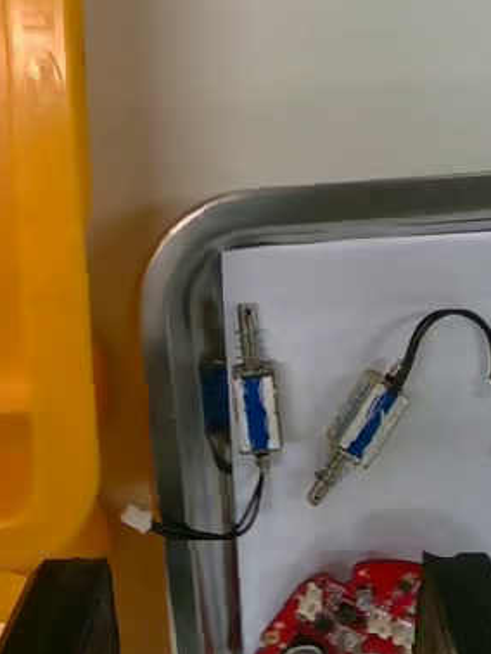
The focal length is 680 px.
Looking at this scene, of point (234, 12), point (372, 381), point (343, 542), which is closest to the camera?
point (234, 12)

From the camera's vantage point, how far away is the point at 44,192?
0.167 meters

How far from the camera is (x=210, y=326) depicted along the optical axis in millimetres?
241

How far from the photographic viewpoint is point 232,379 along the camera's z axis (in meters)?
0.244

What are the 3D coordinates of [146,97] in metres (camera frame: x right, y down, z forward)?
(-0.034, -0.078, 0.227)

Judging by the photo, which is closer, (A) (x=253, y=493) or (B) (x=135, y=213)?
(B) (x=135, y=213)

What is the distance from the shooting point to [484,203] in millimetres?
212

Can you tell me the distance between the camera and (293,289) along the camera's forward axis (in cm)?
24.3

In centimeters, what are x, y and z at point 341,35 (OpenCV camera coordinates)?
(3.3, -10.1, 22.6)

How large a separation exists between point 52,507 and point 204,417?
6.8 cm

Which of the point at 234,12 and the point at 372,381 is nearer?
the point at 234,12

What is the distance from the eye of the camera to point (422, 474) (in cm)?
26.6

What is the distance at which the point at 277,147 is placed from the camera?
23.4cm

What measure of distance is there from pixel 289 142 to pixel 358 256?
4.8 centimetres

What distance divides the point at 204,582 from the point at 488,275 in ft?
0.489

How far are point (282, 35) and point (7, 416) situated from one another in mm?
165

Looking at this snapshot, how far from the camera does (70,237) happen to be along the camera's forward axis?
0.559 ft
